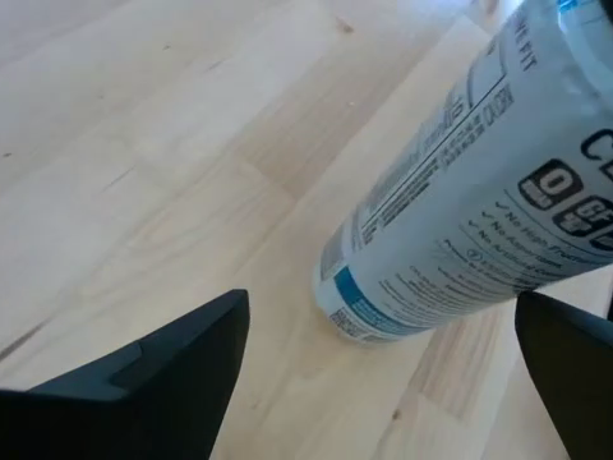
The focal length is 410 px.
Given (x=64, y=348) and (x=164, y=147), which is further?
(x=164, y=147)

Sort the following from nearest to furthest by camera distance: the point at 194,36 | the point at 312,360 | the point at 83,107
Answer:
1. the point at 312,360
2. the point at 83,107
3. the point at 194,36

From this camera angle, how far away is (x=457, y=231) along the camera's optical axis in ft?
0.318

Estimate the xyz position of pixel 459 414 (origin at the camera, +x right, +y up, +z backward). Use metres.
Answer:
(0.071, -0.086, -0.186)

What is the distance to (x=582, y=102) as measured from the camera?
0.063 metres

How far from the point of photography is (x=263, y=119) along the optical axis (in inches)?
8.82

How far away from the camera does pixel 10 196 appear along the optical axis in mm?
176

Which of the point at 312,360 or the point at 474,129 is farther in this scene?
the point at 312,360

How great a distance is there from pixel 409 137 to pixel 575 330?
0.187m

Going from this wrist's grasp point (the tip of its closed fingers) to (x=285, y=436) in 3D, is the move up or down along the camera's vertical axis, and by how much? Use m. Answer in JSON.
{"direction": "down", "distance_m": 0.062}

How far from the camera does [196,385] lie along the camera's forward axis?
3.10 inches

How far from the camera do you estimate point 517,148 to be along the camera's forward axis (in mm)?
76

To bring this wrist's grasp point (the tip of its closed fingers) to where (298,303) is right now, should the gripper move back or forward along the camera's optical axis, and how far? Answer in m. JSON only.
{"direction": "forward", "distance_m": 0.080}

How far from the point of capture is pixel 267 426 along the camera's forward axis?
0.165 m

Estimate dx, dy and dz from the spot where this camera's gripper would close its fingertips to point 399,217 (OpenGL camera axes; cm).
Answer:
(0.7, 2.3, -0.7)

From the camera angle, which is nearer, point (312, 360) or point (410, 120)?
point (312, 360)

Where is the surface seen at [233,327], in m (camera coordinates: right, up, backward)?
(-0.017, -0.022, -0.096)

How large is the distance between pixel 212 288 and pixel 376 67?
176 mm

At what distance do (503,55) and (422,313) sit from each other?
0.262ft

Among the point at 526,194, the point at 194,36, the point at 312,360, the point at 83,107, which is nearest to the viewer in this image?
the point at 526,194

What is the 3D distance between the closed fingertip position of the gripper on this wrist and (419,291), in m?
0.019

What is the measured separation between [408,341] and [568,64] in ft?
0.503

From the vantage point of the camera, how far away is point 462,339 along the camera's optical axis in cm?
20.2

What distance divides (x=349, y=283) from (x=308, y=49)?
16.8cm

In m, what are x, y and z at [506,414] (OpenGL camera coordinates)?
(0.097, -0.090, -0.192)

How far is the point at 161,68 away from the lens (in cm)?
22.0

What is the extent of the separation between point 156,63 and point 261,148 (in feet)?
0.231
